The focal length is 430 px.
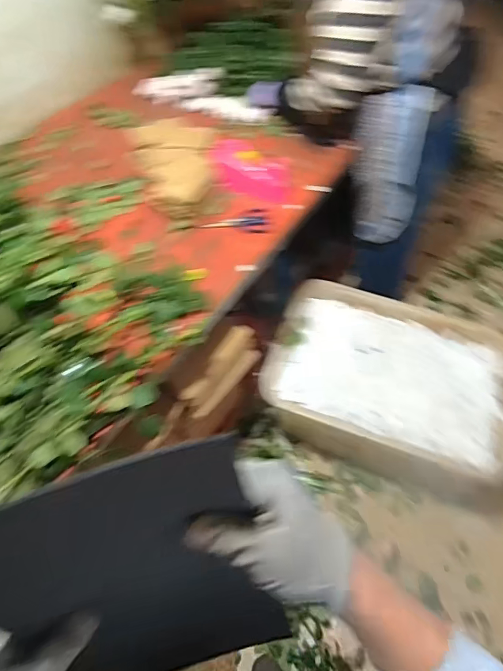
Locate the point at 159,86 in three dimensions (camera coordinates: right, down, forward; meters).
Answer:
(-0.295, -0.804, 1.270)

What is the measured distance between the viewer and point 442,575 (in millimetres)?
1382

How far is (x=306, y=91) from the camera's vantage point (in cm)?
101.6

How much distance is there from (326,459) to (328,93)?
1.149m

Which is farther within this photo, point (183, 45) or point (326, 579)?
point (183, 45)

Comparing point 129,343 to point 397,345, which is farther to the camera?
point 397,345

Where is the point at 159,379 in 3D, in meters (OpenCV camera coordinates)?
(-0.165, 0.071, 0.800)

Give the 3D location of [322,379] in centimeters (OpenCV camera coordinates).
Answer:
(23.0, 12.7, 142.4)

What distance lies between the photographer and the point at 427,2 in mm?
869

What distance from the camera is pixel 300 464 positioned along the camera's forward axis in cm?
153.4

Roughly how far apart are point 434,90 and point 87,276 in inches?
37.55

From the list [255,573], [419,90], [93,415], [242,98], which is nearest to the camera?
[255,573]

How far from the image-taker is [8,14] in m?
1.084

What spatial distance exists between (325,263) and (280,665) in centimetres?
130.6

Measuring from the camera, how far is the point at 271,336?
4.752 feet

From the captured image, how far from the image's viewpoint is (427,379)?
1.357 meters

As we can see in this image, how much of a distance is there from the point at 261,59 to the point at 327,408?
118.4 centimetres

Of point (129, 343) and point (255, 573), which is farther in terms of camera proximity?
point (129, 343)

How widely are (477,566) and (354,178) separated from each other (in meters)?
1.220

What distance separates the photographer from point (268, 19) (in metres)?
1.397

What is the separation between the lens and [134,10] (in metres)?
1.216

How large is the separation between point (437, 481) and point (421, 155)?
967 millimetres

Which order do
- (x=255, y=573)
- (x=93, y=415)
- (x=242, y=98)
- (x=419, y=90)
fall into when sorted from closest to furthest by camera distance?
(x=255, y=573) → (x=93, y=415) → (x=419, y=90) → (x=242, y=98)
